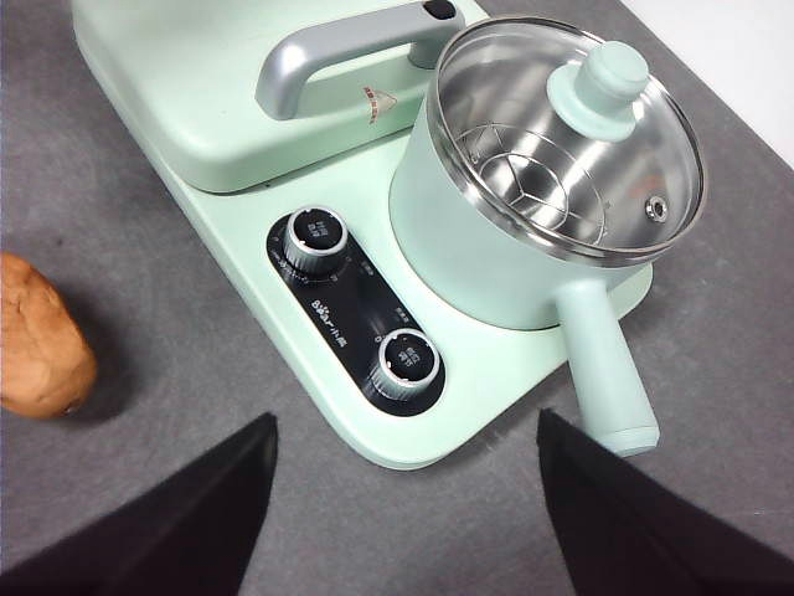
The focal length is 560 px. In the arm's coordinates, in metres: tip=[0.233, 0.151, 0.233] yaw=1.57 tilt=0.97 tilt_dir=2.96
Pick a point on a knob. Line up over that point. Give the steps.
Knob: at (315, 239)
Spot straight below the gripper: (299, 566)
Offset right in the image ≈ -0.018 m (measured in the arm's xy plane; from this camera angle, the point appears right of the landing spot)
Offset up in the image ≈ 0.148 m
Image right, in the arm's axes = (cos(yaw), sin(yaw)) = (cos(1.57), sin(1.57)) = (0.001, 1.000)
Image up, in the arm's axes = (-sin(yaw), cos(yaw)) = (-1.000, 0.001)
Move = offset right × image right + offset up × image up = -0.018 × (0.001, 1.000) + 0.148 × (-1.000, 0.001) = (-0.148, -0.018) m
Target = tip + move = (0.233, 0.151) + (-0.148, -0.018) = (0.085, 0.133) m
Distance to move = √((-0.148)² + (-0.018)²) = 0.149 m
Already lined up (within 0.02 m)? 0.149 ≥ 0.02, so no
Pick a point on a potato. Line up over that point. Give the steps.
Potato: at (47, 356)
Spot straight below the gripper: (299, 566)
Offset right in the image ≈ -0.132 m
Offset up in the image ≈ 0.078 m
Image right, in the arm's axes = (cos(yaw), sin(yaw)) = (cos(1.57), sin(1.57)) = (0.001, 1.000)
Image up, in the arm's axes = (-sin(yaw), cos(yaw)) = (-1.000, 0.001)
Move = offset right × image right + offset up × image up = -0.132 × (0.001, 1.000) + 0.078 × (-1.000, 0.001) = (-0.078, -0.132) m
Target = tip + move = (0.233, 0.151) + (-0.078, -0.132) = (0.155, 0.019) m
Distance to move = √((-0.078)² + (-0.132)²) = 0.153 m
Already lined up (within 0.02 m)? 0.153 ≥ 0.02, so no
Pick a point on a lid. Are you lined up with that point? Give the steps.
Lid: at (579, 162)
Spot straight below the gripper: (299, 566)
Offset right in the image ≈ 0.128 m
Offset up in the image ≈ 0.207 m
Image right, in the arm's axes = (cos(yaw), sin(yaw)) = (cos(1.57), sin(1.57)) = (0.001, 1.000)
Image up, in the arm's axes = (-sin(yaw), cos(yaw)) = (-1.000, 0.001)
Move = offset right × image right + offset up × image up = 0.128 × (0.001, 1.000) + 0.207 × (-1.000, 0.001) = (-0.207, 0.128) m
Target = tip + move = (0.233, 0.151) + (-0.207, 0.128) = (0.026, 0.279) m
Distance to move = √((-0.207)² + 0.128²) = 0.243 m
Lined up (within 0.02 m)? 0.243 ≥ 0.02, so no
